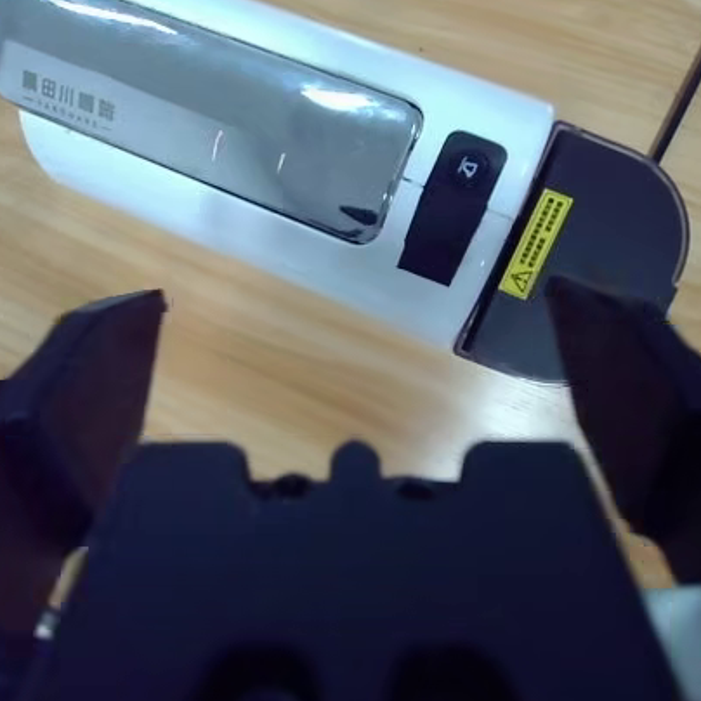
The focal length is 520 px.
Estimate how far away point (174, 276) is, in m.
0.424
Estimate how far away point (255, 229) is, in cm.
19.3
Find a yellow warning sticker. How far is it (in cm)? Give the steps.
Location: (549, 217)
Opposite edges: (511, 293), (560, 193)
Size in pixels = √((560 - 511)² + (293 - 193)²) = 111 px
Real size ≈ 4.5 cm
Depth = focal length × real size / size in pixels = 520 × 4.5 / 111 = 21.1 cm
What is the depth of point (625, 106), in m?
0.357
